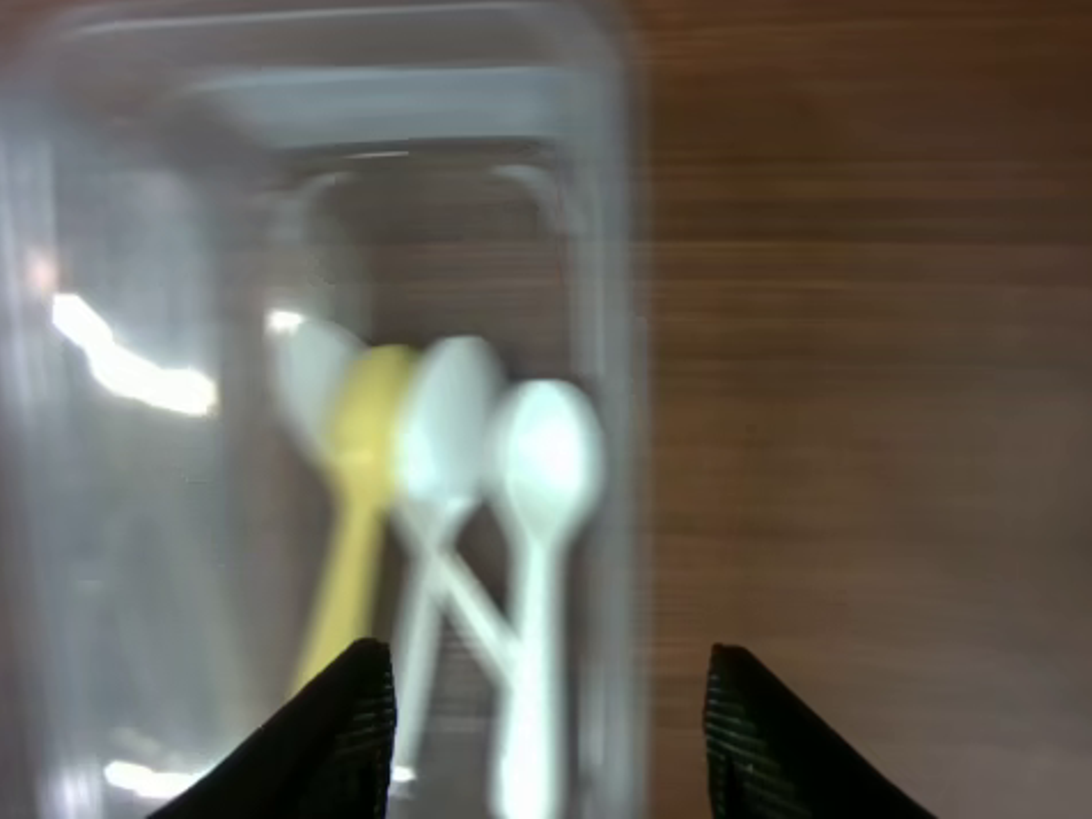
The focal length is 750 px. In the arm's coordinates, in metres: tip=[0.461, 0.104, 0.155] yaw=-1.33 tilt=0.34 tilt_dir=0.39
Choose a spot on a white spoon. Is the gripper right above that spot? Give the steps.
White spoon: pixel (547, 430)
Going straight down, the gripper lands at: (575, 463)
Gap right in the picture ≈ -0.010 m
Gap up in the picture ≈ 0.011 m
Picture right, in the arm's axes = (cos(yaw), sin(yaw)) = (cos(-1.33), sin(-1.33)) = (0.238, -0.971)
Picture up, in the arm's axes = (-sin(yaw), cos(yaw)) = (0.971, 0.238)
Move = gap right × picture right + gap up × picture up = -0.010 × (0.238, -0.971) + 0.011 × (0.971, 0.238) = (0.008, 0.012) m
New position = tip + move = (0.461, 0.104) + (0.008, 0.012) = (0.469, 0.116) m
Distance to move = √(0.008² + 0.012²) = 0.014 m
Lined up (within 0.02 m)? 0.014 < 0.02, so yes
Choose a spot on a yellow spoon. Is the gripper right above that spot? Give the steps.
Yellow spoon: pixel (359, 462)
Going straight down, the gripper lands at: (575, 463)
Gap right in the picture ≈ -0.074 m
Gap up in the picture ≈ -0.001 m
Picture right, in the arm's axes = (cos(yaw), sin(yaw)) = (cos(-1.33), sin(-1.33)) = (0.238, -0.971)
Picture up, in the arm's axes = (-sin(yaw), cos(yaw)) = (0.971, 0.238)
Move = gap right × picture right + gap up × picture up = -0.074 × (0.238, -0.971) + (-0.001) × (0.971, 0.238) = (-0.019, 0.072) m
New position = tip + move = (0.461, 0.104) + (-0.019, 0.072) = (0.442, 0.176) m
Distance to move = √((-0.019)² + 0.072²) = 0.074 m
Lined up (within 0.02 m)? 0.074 ≥ 0.02, so no
